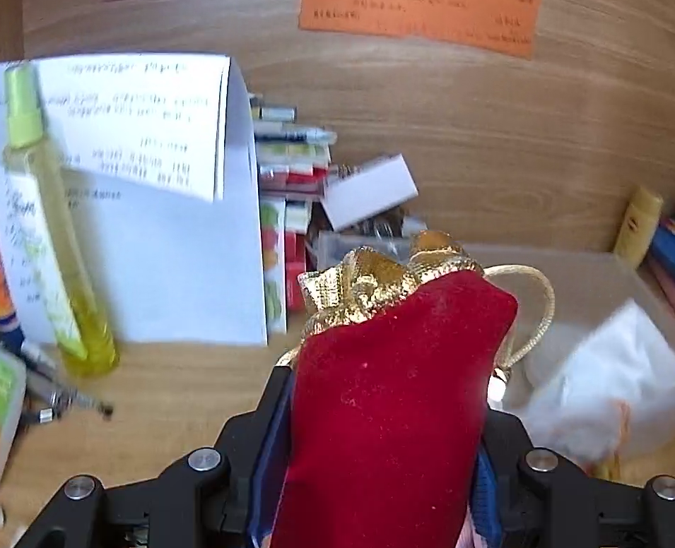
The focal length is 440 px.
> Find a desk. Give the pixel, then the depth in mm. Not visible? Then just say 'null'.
column 177, row 376, 289 millimetres
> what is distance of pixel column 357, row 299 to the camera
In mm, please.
99 millimetres
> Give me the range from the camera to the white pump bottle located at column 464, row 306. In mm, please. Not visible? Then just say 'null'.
null
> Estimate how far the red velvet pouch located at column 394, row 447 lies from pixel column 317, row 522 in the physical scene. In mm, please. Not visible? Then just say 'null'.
24 millimetres
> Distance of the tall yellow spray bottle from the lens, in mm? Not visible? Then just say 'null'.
213 millimetres
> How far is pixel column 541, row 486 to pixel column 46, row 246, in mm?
264 millimetres
